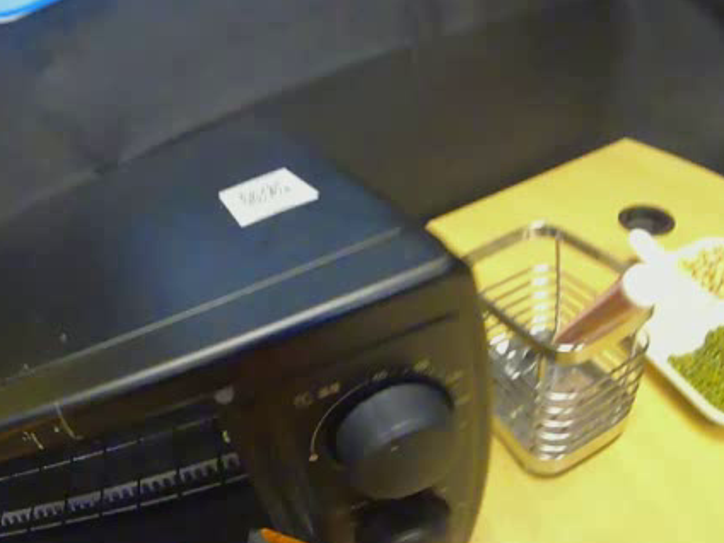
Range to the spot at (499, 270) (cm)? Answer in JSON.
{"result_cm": 44.3}

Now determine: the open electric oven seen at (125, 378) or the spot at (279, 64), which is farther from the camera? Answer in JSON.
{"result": "spot at (279, 64)"}

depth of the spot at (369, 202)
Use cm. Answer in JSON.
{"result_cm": 17.6}

